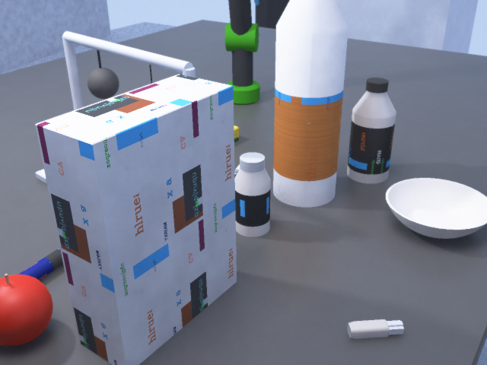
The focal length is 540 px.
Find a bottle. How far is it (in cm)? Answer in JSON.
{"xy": [253, 196], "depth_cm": 63.8}
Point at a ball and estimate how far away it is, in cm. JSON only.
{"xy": [103, 83], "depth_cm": 72.2}
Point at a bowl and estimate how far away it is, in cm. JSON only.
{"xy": [437, 207], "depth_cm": 71.4}
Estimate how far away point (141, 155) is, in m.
0.412
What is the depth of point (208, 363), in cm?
48.3
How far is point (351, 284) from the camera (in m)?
0.581
